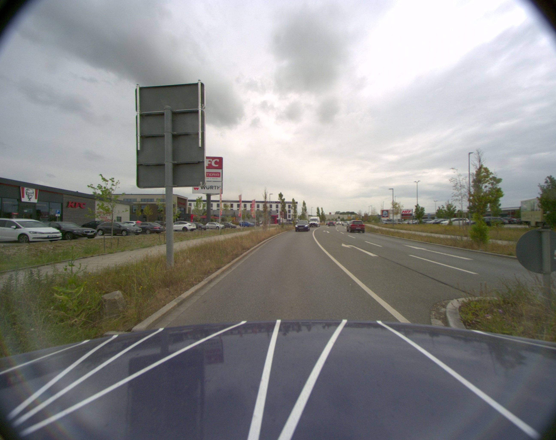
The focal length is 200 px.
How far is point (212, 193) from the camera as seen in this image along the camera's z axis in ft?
180

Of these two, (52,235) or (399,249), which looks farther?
(52,235)

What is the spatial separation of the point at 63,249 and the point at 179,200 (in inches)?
2058

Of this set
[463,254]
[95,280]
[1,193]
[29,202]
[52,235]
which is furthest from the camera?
[29,202]

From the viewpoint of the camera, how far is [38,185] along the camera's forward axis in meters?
27.3

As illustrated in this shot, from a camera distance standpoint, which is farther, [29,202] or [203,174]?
[29,202]

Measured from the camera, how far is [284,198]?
33.4 m

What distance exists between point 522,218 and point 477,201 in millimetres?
22383

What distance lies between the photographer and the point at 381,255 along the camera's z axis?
889 centimetres

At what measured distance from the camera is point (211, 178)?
54855 mm

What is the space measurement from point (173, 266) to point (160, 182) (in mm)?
3072

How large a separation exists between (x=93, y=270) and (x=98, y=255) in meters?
3.22

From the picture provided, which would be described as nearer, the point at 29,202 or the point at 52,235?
the point at 52,235

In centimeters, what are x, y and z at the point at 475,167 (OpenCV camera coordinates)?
(1114, -310, 1109)

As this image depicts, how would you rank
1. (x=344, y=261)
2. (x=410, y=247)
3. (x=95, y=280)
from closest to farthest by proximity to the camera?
(x=95, y=280), (x=344, y=261), (x=410, y=247)

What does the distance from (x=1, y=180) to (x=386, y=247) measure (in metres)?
42.4

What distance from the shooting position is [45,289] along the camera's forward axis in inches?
134

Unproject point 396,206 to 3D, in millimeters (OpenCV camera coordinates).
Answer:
(23477, -3102, 39042)

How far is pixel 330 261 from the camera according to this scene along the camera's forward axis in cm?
781

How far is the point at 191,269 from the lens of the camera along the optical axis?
18.4ft

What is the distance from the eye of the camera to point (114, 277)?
5.19m

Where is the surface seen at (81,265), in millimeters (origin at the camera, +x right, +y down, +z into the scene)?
(-7095, 1542, 7018)

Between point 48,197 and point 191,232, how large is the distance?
70.0 ft
